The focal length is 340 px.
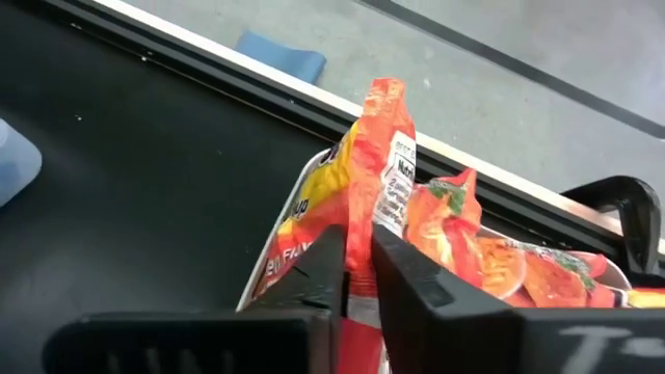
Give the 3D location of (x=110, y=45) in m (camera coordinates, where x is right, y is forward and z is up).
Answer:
(-0.188, 0.288, 0.119)

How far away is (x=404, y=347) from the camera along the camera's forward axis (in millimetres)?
74

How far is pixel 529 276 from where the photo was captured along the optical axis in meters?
0.169

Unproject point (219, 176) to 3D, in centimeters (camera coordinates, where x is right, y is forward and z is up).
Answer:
(-8.6, 26.4, 0.7)

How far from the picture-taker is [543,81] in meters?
1.423

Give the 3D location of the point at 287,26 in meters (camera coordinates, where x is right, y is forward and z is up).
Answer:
(-0.170, 1.333, 0.623)

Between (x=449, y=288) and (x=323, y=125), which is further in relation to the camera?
(x=323, y=125)

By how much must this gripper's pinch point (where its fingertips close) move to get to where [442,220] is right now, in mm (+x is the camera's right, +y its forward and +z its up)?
(38, 40, 3)

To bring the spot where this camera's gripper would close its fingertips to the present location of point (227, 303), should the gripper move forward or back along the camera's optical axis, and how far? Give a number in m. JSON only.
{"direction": "forward", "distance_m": 0.127}

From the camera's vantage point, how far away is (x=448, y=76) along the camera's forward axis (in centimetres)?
136.6

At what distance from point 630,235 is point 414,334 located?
29.5 cm

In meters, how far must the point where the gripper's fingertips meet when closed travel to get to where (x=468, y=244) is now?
0.063

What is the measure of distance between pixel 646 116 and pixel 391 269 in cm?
192.1

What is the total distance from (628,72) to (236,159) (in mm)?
1931

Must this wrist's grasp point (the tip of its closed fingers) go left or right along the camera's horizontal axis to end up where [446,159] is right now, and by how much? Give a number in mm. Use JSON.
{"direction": "right", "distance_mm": 83}

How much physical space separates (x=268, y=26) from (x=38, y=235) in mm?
1268

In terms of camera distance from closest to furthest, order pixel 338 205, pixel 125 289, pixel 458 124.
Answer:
pixel 338 205 → pixel 125 289 → pixel 458 124

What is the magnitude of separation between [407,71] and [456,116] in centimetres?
26.4

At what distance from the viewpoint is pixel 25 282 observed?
0.734ft

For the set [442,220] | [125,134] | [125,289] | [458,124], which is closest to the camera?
[442,220]

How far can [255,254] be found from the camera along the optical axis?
0.249m

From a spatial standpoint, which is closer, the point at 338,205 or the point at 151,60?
the point at 338,205

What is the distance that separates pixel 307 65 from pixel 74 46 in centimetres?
101.4

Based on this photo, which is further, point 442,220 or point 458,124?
point 458,124

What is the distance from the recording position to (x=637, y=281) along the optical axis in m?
0.252

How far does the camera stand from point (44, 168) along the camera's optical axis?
0.249m

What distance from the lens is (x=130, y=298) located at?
229mm
